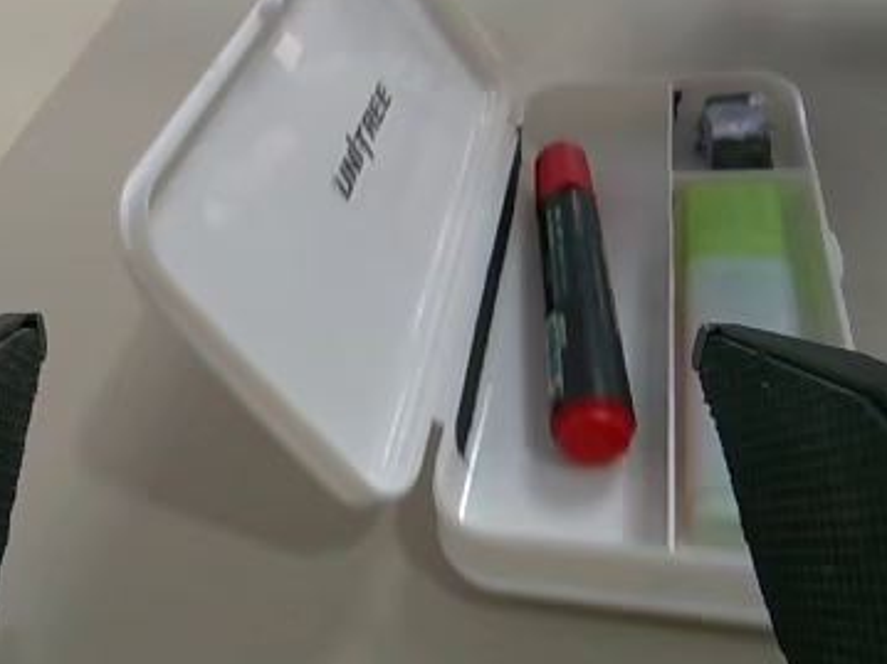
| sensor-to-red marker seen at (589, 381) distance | 21 cm. |
